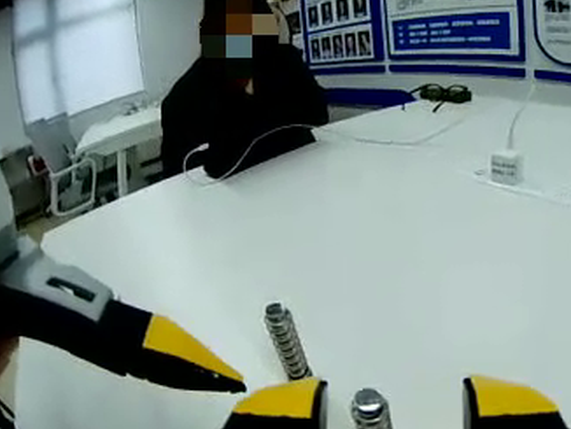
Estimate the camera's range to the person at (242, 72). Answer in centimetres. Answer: about 67.3 centimetres
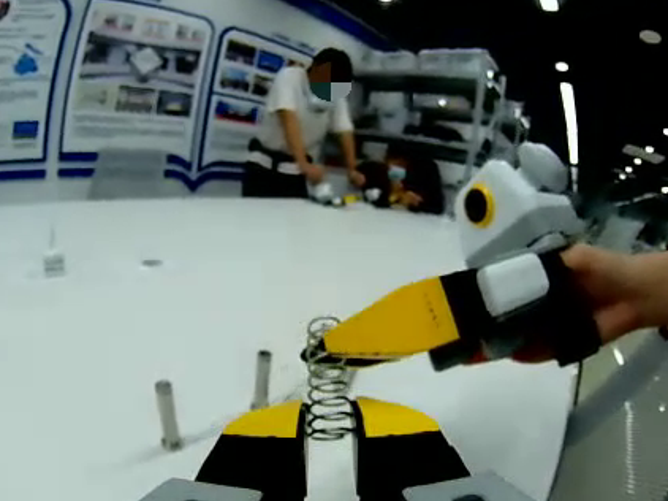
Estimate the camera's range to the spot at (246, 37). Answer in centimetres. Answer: about 212.4 centimetres
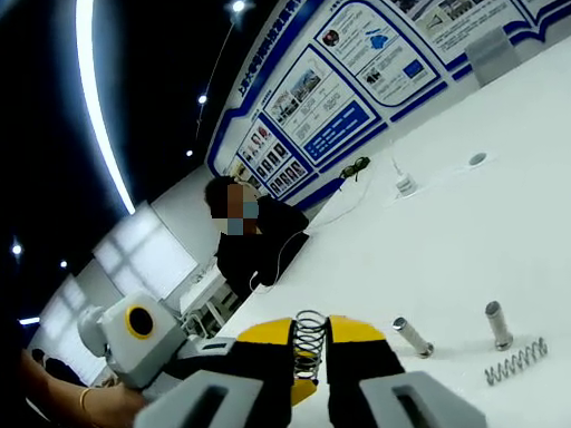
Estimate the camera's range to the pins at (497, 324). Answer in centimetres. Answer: about 9.3 centimetres
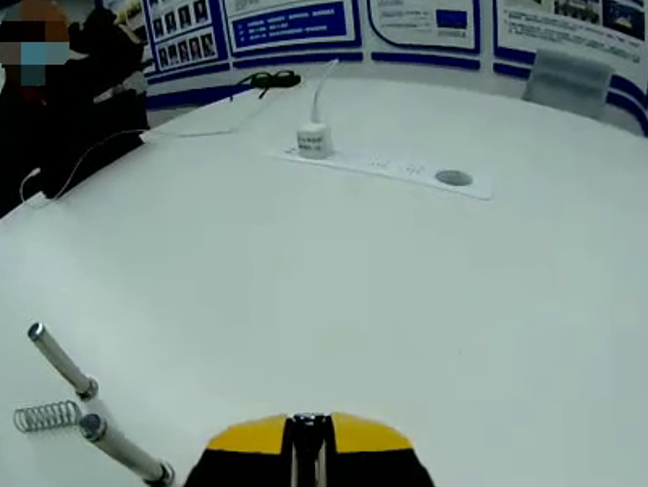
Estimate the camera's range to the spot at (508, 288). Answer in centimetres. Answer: about 20.7 centimetres
